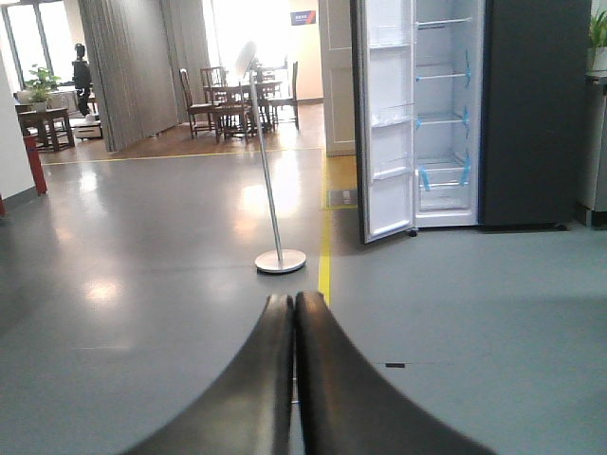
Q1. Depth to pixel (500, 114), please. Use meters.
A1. Roughly 2.422 m.

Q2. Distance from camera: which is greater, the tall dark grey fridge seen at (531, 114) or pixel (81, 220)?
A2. Pixel (81, 220) is more distant.

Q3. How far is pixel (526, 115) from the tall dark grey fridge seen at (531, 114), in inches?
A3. Somewhere around 0.9 in.

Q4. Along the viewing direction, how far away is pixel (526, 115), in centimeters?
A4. Roughly 241.1 cm from the viewpoint.

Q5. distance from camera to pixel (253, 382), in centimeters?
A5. 7.7 cm, roughly.

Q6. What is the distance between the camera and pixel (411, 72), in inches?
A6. Depth: 92.4 in.

